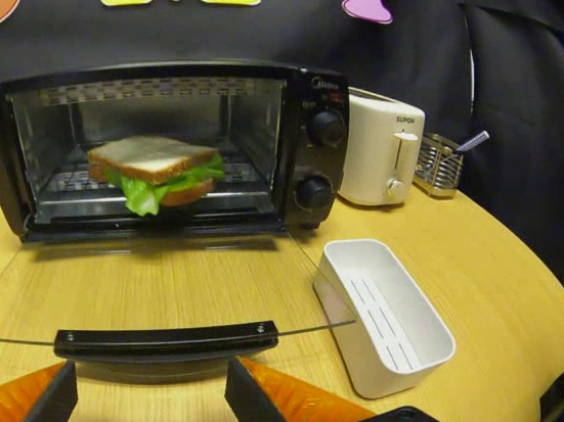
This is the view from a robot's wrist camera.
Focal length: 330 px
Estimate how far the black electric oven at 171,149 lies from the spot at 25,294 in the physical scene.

9.0 inches

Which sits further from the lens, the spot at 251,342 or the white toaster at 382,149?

the white toaster at 382,149

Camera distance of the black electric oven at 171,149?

13.0 inches

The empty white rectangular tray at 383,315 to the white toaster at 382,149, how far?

9.4 inches

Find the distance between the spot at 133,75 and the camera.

9.0 inches

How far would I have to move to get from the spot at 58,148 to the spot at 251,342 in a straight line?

14.1 inches

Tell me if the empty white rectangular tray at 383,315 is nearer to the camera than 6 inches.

no

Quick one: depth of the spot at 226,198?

13.4 inches

